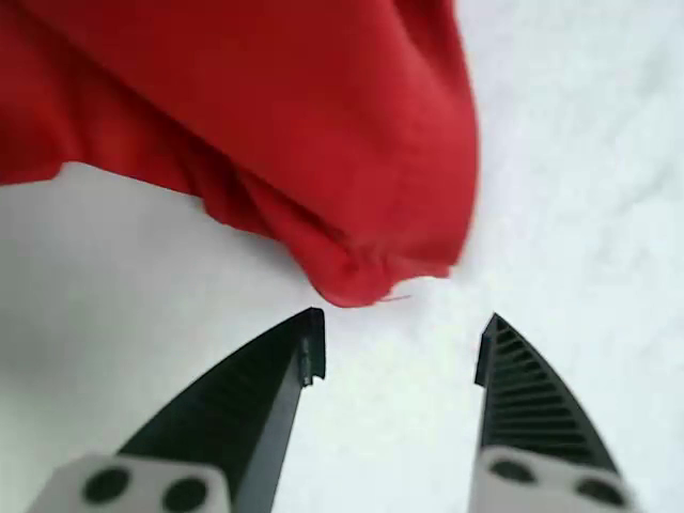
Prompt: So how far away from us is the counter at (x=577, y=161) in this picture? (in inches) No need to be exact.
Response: About 5 inches.

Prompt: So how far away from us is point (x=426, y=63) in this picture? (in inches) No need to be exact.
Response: About 5 inches.

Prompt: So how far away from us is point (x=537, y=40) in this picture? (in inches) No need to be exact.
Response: About 5 inches.

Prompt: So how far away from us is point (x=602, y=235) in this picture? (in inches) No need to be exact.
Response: About 5 inches.

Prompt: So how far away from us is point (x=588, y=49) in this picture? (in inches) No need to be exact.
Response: About 5 inches.

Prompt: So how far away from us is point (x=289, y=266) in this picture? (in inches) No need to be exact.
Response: About 5 inches.

